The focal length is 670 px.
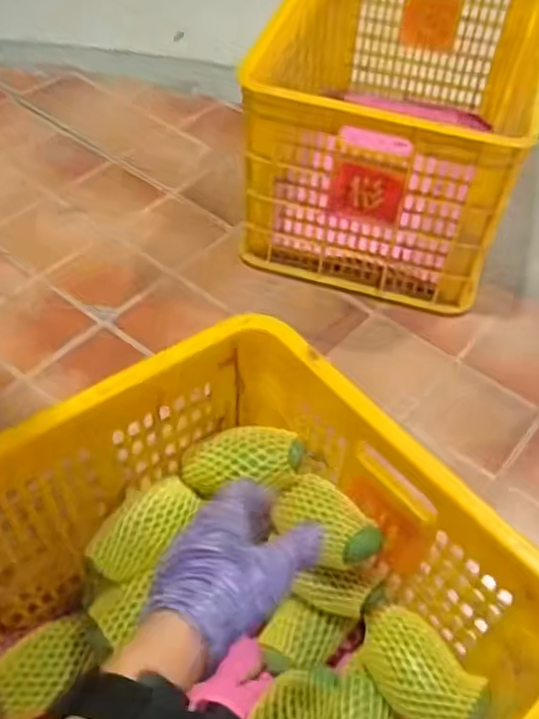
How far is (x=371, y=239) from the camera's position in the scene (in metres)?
1.058

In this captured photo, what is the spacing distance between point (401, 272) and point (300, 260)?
0.562 ft

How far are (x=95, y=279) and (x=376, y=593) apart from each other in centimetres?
69.6

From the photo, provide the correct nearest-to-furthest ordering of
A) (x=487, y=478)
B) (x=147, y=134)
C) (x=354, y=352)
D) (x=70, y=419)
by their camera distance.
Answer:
(x=70, y=419), (x=487, y=478), (x=354, y=352), (x=147, y=134)

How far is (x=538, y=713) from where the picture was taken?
406 mm

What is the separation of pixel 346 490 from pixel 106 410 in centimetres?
24.4

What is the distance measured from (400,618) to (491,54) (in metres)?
1.182

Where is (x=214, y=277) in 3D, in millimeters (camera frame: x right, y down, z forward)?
(-93, -137, 1157)

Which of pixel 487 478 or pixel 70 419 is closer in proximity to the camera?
pixel 70 419

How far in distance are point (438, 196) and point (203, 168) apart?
1.750 feet

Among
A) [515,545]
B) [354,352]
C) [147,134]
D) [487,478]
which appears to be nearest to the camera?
[515,545]

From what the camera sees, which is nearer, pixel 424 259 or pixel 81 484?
pixel 81 484

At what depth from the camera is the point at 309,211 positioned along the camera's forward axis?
1.053m

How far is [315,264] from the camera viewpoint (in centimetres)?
113.4

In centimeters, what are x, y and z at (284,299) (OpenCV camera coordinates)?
(2.6, -10.0, 113.1)

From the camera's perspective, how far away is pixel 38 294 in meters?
1.087

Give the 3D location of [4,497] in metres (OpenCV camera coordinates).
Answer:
(-0.221, 0.115, 0.550)

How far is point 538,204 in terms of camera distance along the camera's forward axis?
139.9cm

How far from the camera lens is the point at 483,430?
94.8 cm

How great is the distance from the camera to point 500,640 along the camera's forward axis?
0.547m

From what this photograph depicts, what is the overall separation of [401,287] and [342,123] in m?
0.294

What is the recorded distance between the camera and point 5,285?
107.6 cm

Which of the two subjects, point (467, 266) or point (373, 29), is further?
point (373, 29)
